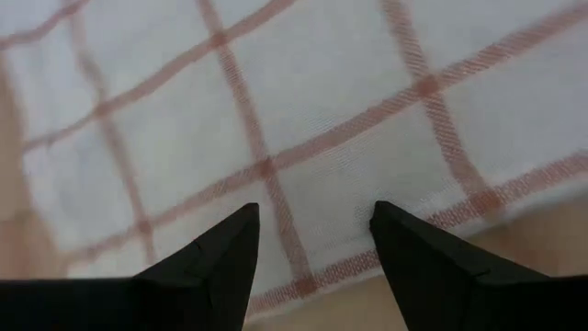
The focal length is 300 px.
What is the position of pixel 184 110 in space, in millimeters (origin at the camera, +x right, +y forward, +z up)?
(-49, 134, 25)

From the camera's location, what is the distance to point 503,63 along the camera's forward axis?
0.100m

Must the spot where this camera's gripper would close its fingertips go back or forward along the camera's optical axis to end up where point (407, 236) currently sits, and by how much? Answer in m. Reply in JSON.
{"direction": "back", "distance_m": 0.028}

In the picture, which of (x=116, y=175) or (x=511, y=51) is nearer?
(x=511, y=51)

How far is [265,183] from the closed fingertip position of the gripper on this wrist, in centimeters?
2.9

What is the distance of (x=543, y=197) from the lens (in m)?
0.098

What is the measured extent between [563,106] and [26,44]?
0.245m

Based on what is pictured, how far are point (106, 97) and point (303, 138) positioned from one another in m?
0.102

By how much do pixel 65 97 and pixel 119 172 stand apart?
2.05 inches

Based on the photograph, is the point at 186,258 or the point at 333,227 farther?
the point at 333,227

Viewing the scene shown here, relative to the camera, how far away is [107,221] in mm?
146

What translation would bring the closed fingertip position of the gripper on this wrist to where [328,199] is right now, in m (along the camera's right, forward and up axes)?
(0.003, 0.008, 0.006)

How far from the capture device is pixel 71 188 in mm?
152

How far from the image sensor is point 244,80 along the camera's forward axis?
0.126 metres

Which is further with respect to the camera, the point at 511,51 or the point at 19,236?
the point at 19,236

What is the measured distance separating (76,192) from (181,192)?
63mm

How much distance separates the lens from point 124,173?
0.143 m

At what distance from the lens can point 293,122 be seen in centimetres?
12.0

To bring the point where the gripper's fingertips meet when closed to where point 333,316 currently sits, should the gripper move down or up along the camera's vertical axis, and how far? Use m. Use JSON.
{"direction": "down", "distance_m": 0.041}

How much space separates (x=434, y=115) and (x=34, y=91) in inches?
7.79

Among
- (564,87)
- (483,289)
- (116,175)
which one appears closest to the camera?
(483,289)

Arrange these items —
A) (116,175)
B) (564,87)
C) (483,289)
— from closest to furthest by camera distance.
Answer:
1. (483,289)
2. (564,87)
3. (116,175)

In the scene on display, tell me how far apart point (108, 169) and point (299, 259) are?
0.337 ft

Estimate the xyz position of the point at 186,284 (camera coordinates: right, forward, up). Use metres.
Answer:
(-0.018, 0.050, -0.020)

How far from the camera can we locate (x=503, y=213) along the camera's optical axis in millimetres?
101

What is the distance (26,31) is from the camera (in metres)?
0.159

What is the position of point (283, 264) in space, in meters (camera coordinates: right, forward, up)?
(-0.004, 0.122, -0.040)
